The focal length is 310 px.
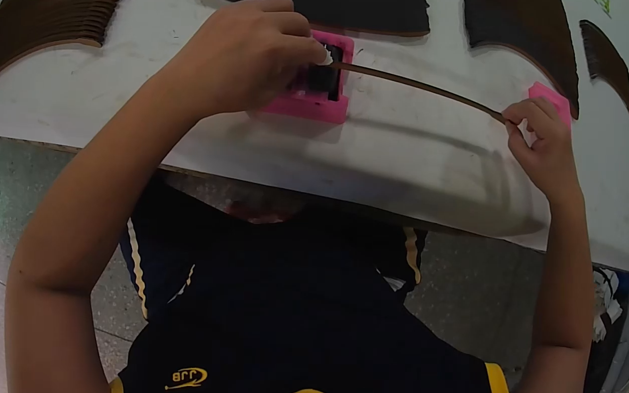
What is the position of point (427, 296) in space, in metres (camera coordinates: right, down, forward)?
(0.459, 0.397, 1.133)

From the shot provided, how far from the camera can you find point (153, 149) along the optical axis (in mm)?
229

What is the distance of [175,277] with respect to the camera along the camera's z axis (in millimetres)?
452

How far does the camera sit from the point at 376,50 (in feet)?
1.150

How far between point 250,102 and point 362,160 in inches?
6.12

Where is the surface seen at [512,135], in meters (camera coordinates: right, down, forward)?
(0.253, -0.077, 0.326)

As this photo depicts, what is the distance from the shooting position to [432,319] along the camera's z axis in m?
1.127

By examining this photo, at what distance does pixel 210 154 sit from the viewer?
361 millimetres

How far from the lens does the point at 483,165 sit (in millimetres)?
378

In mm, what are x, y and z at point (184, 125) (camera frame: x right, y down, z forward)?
(-106, -59, 232)

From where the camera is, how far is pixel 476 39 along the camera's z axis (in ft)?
1.209

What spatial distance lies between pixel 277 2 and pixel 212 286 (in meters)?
0.408

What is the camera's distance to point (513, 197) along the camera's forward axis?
0.387 m

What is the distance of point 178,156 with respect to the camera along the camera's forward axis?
0.374 metres

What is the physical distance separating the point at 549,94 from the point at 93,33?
67.7cm

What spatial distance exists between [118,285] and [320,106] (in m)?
1.080

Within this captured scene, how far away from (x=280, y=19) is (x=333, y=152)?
6.34 inches
